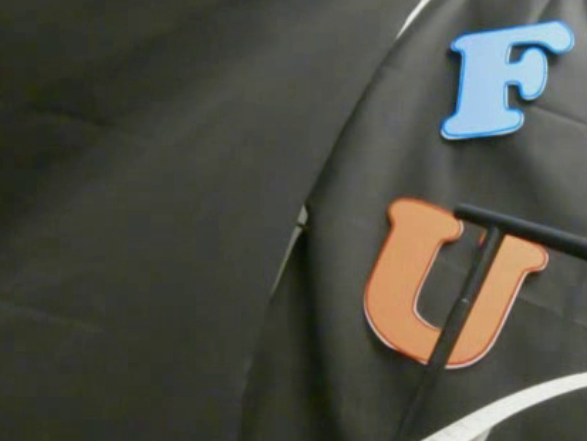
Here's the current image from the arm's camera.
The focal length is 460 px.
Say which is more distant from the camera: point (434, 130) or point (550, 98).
point (434, 130)

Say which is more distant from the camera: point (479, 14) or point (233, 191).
point (479, 14)

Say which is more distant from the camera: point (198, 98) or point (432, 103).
point (432, 103)

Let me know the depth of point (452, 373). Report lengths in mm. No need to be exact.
700

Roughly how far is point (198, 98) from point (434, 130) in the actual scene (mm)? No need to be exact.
483

